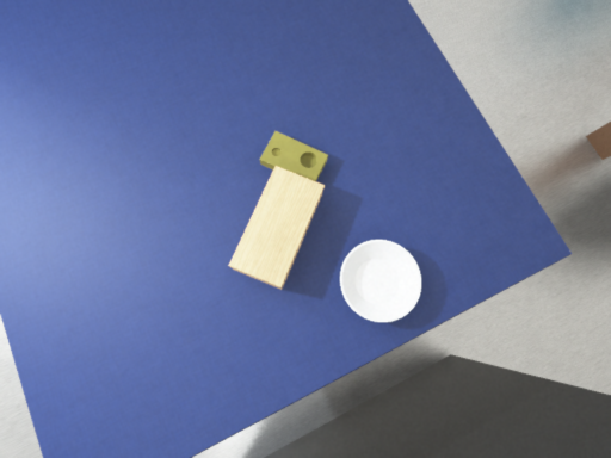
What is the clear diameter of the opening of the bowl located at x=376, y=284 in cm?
11.5

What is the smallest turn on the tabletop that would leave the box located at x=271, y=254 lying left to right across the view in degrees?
68

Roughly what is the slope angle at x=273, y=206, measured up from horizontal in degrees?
0

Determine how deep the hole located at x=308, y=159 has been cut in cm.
1.3

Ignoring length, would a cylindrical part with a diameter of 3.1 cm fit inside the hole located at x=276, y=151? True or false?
false

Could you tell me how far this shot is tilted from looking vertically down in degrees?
14

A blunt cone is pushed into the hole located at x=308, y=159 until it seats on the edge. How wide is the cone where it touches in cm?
2.8

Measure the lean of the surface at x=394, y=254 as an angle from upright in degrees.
46

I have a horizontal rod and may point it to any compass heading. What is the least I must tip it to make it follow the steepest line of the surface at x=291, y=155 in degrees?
0

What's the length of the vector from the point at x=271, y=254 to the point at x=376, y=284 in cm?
16.9

